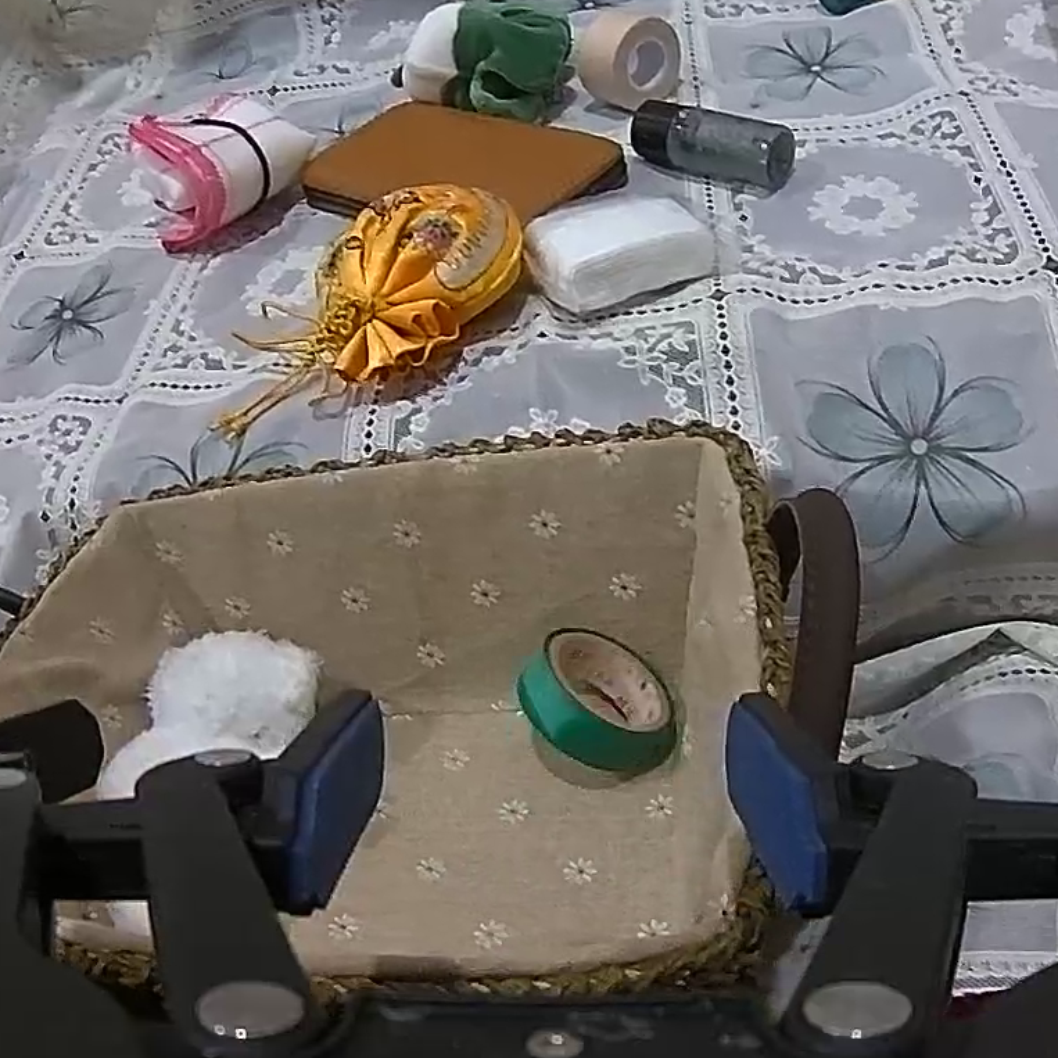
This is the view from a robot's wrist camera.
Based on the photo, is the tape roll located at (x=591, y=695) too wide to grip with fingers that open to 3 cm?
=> Yes
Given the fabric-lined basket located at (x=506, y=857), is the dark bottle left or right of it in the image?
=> Right
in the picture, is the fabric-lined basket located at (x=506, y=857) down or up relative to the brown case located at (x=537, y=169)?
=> Down
